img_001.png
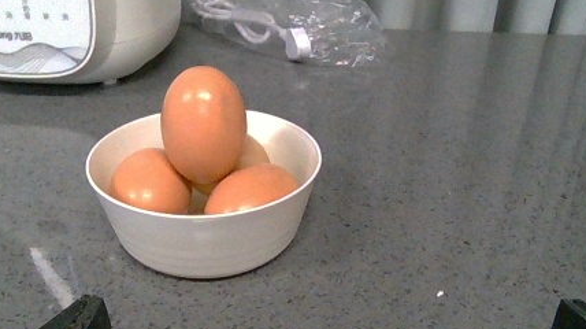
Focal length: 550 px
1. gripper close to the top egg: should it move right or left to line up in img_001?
Left
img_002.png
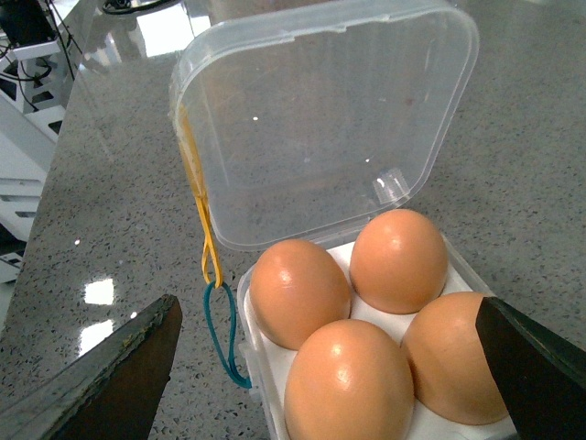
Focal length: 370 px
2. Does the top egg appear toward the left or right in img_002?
Right
